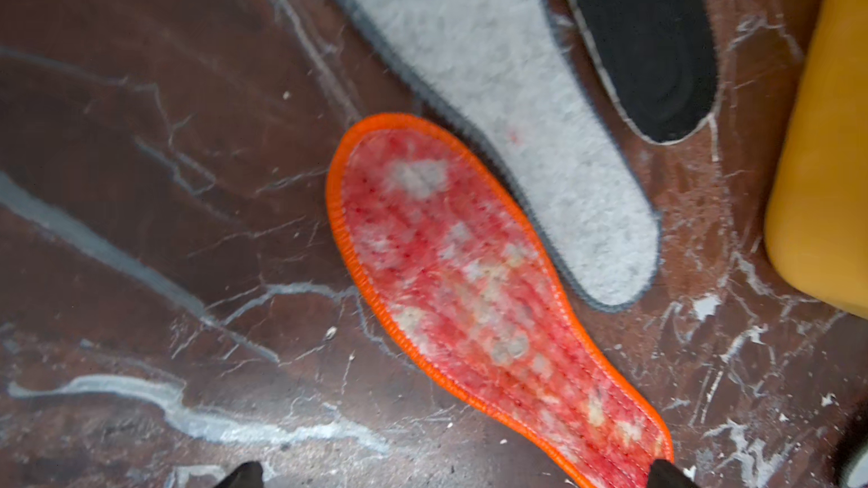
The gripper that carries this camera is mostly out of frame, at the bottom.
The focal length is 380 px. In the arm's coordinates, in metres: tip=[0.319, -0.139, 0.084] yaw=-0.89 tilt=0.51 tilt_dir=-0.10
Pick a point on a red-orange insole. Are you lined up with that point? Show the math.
Red-orange insole: at (481, 304)
Where the gripper would land: (395, 375)
Gap right in the image ≈ 0.035 m
Gap up in the image ≈ 0.027 m
Image right, in the arm's axes = (cos(yaw), sin(yaw)) = (cos(-0.89), sin(-0.89)) = (0.629, -0.777)
Image up, in the arm's axes = (-sin(yaw), cos(yaw)) = (0.777, 0.629)
Move = gap right × image right + gap up × image up = 0.035 × (0.629, -0.777) + 0.027 × (0.777, 0.629) = (0.043, -0.010) m
Target = tip + move = (0.319, -0.139) + (0.043, -0.010) = (0.362, -0.149) m
Distance to move = √(0.043² + (-0.010)²) = 0.044 m
Lined up (within 0.02 m)? 0.044 ≥ 0.02, so no
